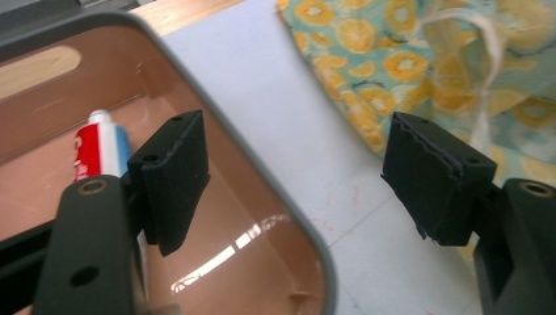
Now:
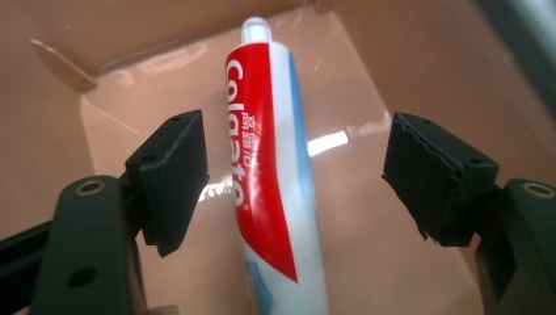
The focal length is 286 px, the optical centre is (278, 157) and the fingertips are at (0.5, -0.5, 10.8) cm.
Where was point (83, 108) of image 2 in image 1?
out of view
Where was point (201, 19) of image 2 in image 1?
[68, 118]
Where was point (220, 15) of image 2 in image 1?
[80, 115]
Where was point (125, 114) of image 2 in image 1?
[13, 193]
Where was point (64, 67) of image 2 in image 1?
out of view
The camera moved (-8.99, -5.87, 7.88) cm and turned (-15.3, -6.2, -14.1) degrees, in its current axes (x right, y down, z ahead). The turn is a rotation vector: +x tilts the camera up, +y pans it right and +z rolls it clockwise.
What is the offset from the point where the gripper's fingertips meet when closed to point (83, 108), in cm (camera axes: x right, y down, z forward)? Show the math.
In image 1: out of view, so can't triangulate
Estimated depth ~ 17.7 cm
Right of the camera = (x - centre x) * depth / focal length = (83 - 278) * 17.7 / 286 = -12.1 cm
Down from the camera = (y - centre y) * depth / focal length = (108 - 157) * 17.7 / 286 = -3.0 cm
From the fingertips = (right, down, depth) - fingertips = (-12.1, -3.0, 17.7) - (0.5, -0.5, 10.8) = (-12.6, -2.5, 6.9) cm
Between the fingers? no
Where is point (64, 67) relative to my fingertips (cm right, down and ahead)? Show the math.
In image 1: out of view, so can't triangulate
Estimated depth ~ 17.1 cm
Right of the camera ~ -12.9 cm
Down from the camera ~ -5.5 cm
From the fingertips = (right, down, depth) - fingertips = (-12.9, -5.5, 17.1) - (0.5, -0.5, 10.8) = (-13.4, -5.0, 6.3) cm
Between the fingers? no
